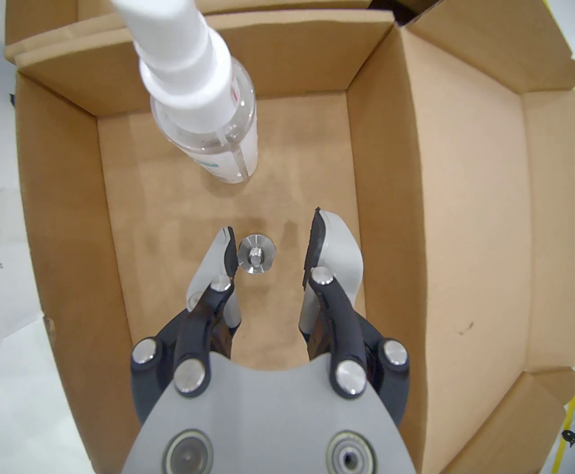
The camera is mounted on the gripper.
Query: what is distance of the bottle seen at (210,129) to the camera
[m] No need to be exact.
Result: Estimated at 0.08 m.
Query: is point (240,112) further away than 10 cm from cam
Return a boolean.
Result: false
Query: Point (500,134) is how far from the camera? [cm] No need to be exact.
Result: Estimated at 16 cm.
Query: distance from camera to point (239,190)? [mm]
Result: Estimated at 175 mm.
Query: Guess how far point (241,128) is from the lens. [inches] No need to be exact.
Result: I'd estimate 3 in.
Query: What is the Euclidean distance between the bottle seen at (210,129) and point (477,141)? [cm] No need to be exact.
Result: 18 cm or so.
